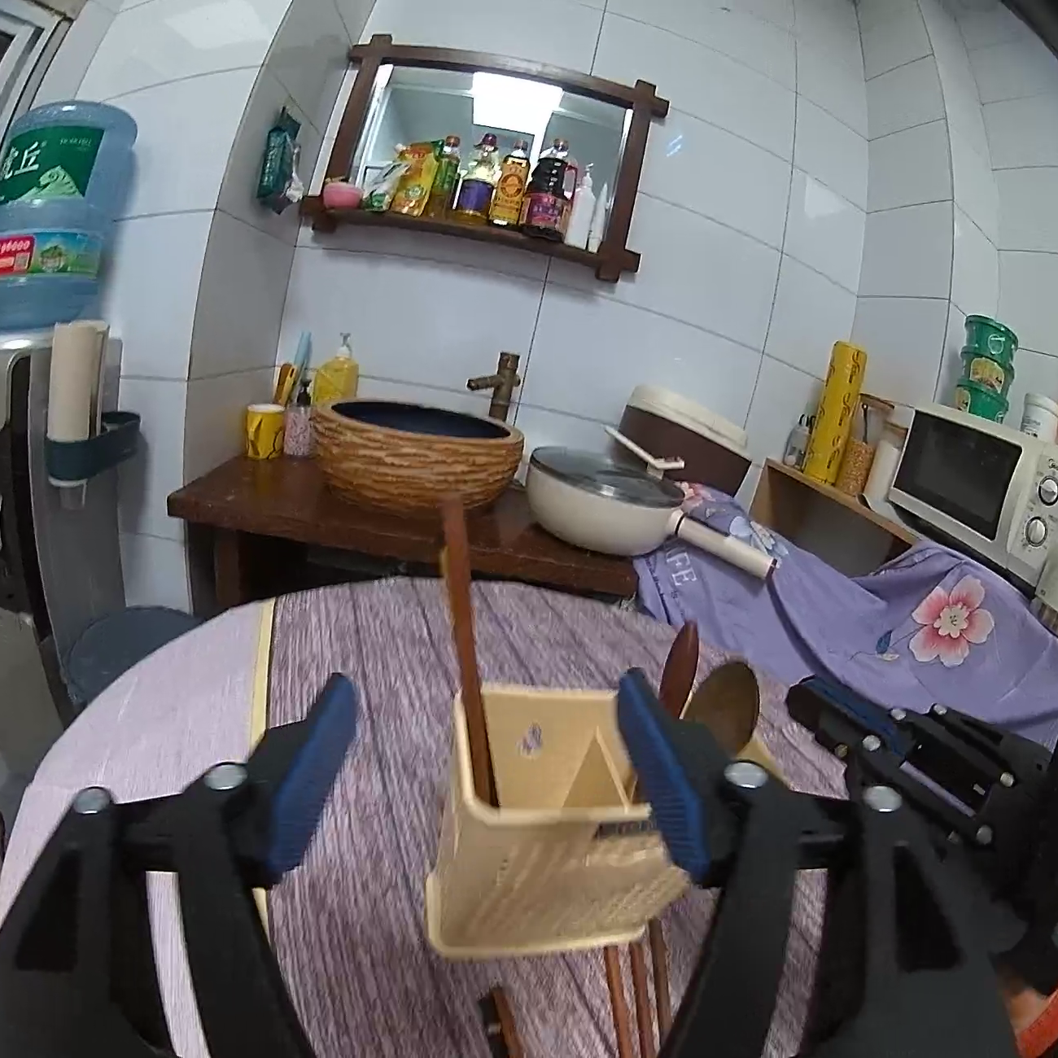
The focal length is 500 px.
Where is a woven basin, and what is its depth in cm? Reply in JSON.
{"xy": [417, 461], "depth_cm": 73.9}
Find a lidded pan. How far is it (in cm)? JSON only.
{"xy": [604, 505], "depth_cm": 75.7}
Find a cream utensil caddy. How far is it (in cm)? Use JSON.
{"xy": [555, 823], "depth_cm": 15.1}
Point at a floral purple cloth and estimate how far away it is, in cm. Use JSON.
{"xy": [897, 619], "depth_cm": 64.3}
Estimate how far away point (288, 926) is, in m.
0.203
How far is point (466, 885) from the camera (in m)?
0.172
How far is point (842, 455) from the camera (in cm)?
99.9
